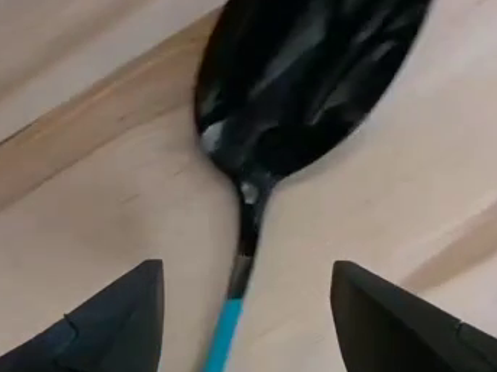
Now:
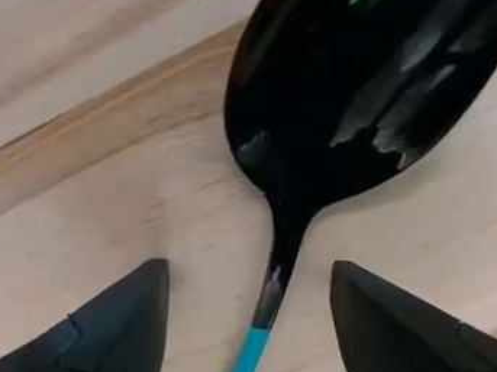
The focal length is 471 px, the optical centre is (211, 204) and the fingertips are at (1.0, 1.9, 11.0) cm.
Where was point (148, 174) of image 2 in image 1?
[120, 170]
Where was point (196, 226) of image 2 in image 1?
[168, 214]
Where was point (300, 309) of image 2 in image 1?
[268, 274]
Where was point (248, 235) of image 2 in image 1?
[215, 215]
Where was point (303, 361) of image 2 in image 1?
[272, 323]
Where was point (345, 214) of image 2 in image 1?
[297, 185]
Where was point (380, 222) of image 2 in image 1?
[326, 187]
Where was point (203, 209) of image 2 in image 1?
[173, 196]
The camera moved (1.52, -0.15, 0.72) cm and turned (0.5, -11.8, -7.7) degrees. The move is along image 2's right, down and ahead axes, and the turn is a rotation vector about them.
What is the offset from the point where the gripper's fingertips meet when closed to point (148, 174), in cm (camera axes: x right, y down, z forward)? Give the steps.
Same point in image 1: (120, 170)
Lens distortion: small
Corrected for the turn = (120, 170) rotated by (-0.5, 11.8, 7.7) degrees = (223, 169)
Disparity in x = 223 − 148 = 75 px
Pixels from centre = 223 − 211 = 12 px
Depth = (focal length × move right − pixels from centre × move ahead) / disparity = (471 × 1.52 − 12 × 0.72) / 75 = (715.92 − 8.64) / 75 = 707.28 / 75 = 9.4 cm
Right of the camera = (x − centre x) × depth / focal length = (148 − 211) × 9.4 / 471 = -1.3 cm
Down from the camera = (y − centre y) × depth / focal length = (174 − 204) × 9.4 / 471 = -0.6 cm
Offset = (right, down, depth) − fingertips = (-1.3, -0.6, 9.4) − (1.0, 1.9, 11.0) = (-2.3, -2.5, -1.6) cm
Between the fingers? no
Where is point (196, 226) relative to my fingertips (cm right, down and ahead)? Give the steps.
Same point in image 1: (168, 214)
Lens distortion: small
Corrected for the turn = (168, 214) rotated by (-0.5, 11.8, 7.7) degrees = (264, 219)
Disparity in x = 264 − 196 = 68 px
Pixels from centre = 264 − 211 = 53 px
Depth = (focal length × move right − pixels from centre × move ahead) / disparity = (471 × 1.52 − 53 × 0.72) / 68 = (715.92 − 38.16) / 68 = 677.76 / 68 = 10.0 cm
Right of the camera = (x − centre x) × depth / focal length = (196 − 211) × 10.0 / 471 = -0.3 cm
Down from the camera = (y − centre y) × depth / focal length = (226 − 204) × 10.0 / 471 = 0.5 cm
Offset = (right, down, depth) − fingertips = (-0.3, 0.5, 10.0) − (1.0, 1.9, 11.0) = (-1.3, -1.4, -1.0) cm
Between the fingers? maybe
